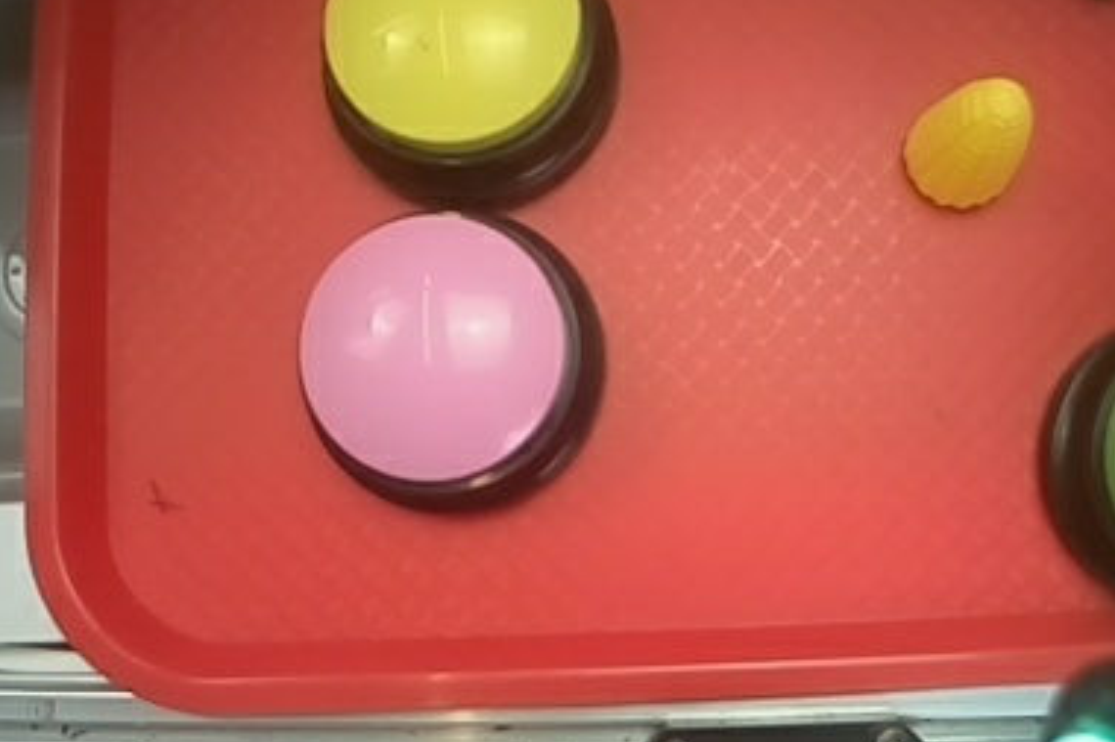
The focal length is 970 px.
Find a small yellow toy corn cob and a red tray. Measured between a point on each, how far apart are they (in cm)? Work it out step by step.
Small yellow toy corn cob: at (969, 142), depth ≈ 26.5 cm
Red tray: at (773, 514), depth ≈ 28.6 cm
Offset in the image plane ≈ 11.6 cm
Depth offset = 28.6 - 26.5 = 2.1 cm
Distance = √(offset in the image plane² + depth offset²) = √(11.6² + 2.1²) = 11.8 cm
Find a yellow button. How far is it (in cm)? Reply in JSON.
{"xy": [456, 30], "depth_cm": 25.5}
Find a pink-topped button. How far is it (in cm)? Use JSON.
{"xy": [441, 353], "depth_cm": 25.2}
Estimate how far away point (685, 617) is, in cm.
28.4
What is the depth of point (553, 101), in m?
0.26
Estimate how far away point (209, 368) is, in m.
0.28
